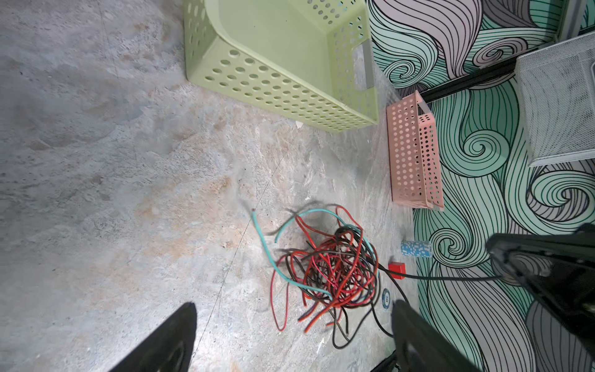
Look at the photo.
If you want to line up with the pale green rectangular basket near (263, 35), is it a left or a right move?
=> left
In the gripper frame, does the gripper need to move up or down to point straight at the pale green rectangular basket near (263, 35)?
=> up
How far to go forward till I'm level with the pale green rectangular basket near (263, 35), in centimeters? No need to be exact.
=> around 29 cm
